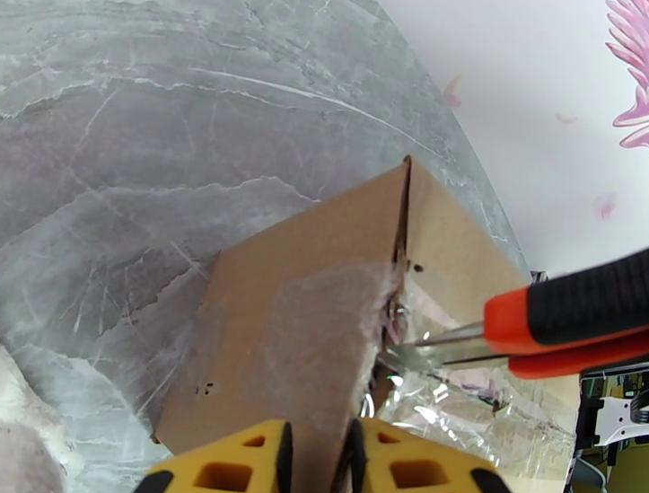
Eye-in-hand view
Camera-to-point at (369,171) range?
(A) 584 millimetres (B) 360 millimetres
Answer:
B
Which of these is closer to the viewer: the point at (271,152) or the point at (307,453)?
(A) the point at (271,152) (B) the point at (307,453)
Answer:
B
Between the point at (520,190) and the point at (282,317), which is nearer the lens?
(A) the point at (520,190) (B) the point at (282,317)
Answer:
B
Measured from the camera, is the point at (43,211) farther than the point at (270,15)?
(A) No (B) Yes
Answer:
A
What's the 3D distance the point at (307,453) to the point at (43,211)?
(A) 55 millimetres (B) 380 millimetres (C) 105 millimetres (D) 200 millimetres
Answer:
D
